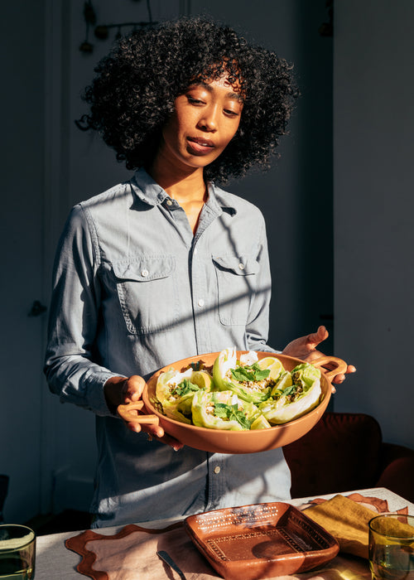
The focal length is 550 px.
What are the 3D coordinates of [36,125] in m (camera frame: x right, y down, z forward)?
(-0.93, -0.89, 2.99)

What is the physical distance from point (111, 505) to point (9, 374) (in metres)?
1.79

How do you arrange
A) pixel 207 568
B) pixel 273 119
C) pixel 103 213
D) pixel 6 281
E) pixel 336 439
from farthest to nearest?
pixel 6 281, pixel 336 439, pixel 273 119, pixel 103 213, pixel 207 568

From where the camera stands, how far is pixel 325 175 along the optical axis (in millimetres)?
2787

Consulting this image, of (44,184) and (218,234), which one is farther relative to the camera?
(44,184)

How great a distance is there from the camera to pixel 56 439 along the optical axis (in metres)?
3.16

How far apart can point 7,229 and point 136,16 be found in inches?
53.2

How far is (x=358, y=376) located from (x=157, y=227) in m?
1.52

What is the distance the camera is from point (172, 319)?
1.24m

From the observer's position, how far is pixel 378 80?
92.0 inches

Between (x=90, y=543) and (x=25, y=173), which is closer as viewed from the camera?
(x=90, y=543)

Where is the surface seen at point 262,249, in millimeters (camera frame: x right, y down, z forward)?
(152, -109, 1495)

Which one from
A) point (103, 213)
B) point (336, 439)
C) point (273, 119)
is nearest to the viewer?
point (103, 213)

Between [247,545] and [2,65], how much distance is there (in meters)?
2.56

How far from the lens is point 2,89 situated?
2721 mm

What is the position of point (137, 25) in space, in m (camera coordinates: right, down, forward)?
(-0.38, -1.43, 2.97)

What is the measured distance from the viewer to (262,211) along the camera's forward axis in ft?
9.50

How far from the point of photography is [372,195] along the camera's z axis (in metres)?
2.38

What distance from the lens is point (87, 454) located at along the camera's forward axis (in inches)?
124

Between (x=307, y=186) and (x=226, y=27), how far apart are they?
1.54 metres

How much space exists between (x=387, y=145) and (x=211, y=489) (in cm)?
169

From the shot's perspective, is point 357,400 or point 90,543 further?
point 357,400

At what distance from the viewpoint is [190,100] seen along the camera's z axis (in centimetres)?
122
